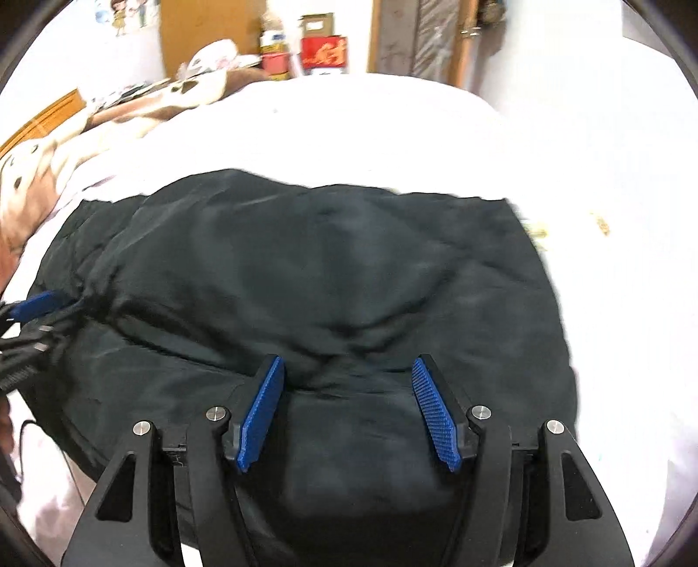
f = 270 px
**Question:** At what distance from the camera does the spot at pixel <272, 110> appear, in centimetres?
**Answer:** 54.0 cm

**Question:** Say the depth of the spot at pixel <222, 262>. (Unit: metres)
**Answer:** 0.130 m

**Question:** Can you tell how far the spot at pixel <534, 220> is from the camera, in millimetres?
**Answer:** 249 mm

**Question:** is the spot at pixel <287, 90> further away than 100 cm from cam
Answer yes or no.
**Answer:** No

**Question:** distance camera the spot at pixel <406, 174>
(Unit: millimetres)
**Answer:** 343 mm

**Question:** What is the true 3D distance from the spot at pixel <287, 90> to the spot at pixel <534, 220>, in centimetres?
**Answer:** 78.3 cm

